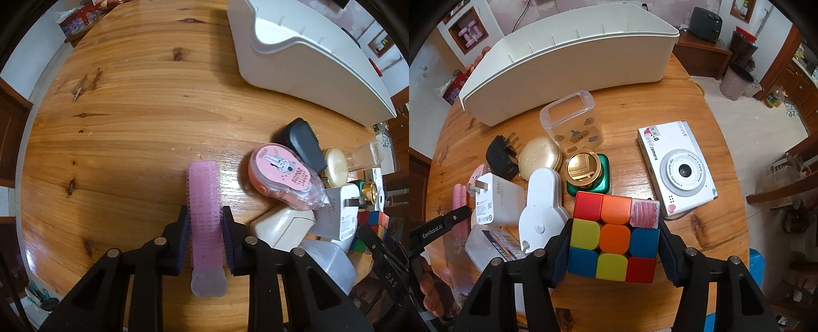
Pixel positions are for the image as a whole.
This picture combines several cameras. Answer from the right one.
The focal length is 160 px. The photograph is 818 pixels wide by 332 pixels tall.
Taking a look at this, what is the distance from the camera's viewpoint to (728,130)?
0.87 m

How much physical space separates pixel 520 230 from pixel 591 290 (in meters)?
0.09

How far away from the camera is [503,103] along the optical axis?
151 millimetres

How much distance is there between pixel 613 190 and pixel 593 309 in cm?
12.9

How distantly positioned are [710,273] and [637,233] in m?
0.05

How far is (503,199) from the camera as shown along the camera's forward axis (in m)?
0.11

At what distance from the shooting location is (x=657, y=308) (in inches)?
4.59

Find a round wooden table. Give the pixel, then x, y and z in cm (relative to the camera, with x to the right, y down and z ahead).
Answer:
(710, 143), at (11.3, -4.4, 16.0)

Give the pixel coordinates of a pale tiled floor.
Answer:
(767, 133)

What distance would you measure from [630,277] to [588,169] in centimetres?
8.0

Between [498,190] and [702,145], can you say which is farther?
[702,145]

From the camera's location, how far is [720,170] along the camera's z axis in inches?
5.92

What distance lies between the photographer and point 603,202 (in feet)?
0.31

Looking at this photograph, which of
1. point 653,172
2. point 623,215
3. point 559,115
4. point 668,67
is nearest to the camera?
point 623,215

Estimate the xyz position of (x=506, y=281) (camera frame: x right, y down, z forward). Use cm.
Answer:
(-5.5, 5.1, 5.3)

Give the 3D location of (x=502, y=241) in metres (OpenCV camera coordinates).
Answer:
(-0.107, 0.058, 0.112)

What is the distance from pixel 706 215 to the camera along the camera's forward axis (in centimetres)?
13.9

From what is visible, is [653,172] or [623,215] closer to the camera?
[623,215]

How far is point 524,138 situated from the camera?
177mm

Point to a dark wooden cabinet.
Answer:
(703, 47)
